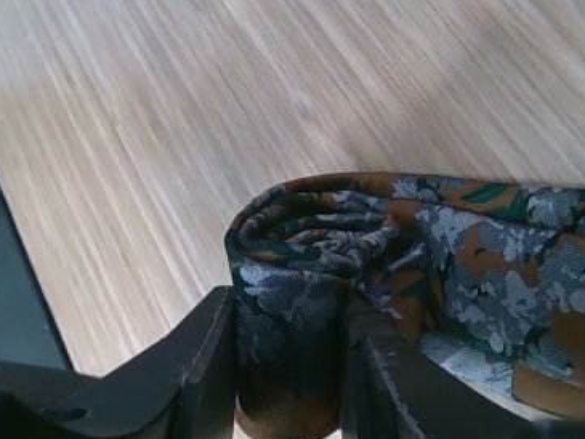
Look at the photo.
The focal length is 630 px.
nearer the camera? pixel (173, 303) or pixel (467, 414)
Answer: pixel (467, 414)
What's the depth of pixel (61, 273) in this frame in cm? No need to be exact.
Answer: 33 cm
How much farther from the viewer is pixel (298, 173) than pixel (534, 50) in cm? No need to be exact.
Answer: 6 cm
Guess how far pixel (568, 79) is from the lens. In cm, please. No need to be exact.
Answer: 13 cm
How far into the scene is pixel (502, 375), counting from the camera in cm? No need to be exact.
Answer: 13 cm
